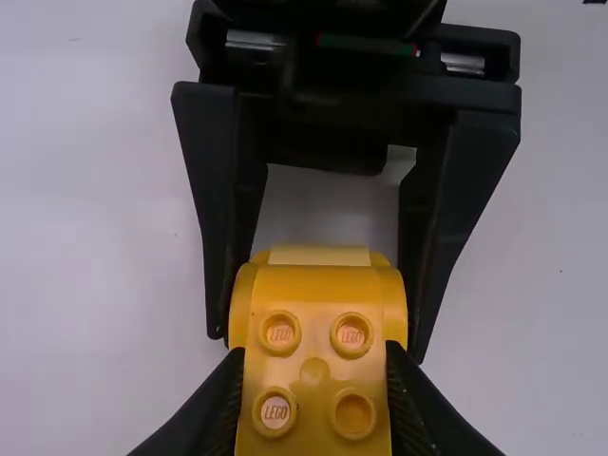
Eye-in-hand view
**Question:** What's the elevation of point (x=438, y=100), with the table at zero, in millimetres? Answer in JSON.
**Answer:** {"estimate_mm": 67}

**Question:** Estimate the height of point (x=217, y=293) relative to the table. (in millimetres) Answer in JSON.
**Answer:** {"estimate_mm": 31}

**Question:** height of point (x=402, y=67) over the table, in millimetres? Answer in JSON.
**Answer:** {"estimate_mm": 70}

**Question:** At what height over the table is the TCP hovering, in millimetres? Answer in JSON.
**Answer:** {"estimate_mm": 40}

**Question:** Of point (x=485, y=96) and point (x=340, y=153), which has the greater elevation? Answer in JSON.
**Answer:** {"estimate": "point (x=485, y=96)"}

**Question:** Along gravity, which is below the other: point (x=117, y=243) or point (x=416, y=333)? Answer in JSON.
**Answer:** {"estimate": "point (x=117, y=243)"}

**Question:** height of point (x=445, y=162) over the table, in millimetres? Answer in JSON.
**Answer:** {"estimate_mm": 58}

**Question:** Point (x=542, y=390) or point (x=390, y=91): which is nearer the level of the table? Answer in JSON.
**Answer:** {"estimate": "point (x=542, y=390)"}

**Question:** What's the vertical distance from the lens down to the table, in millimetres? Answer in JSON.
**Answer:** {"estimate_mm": 140}

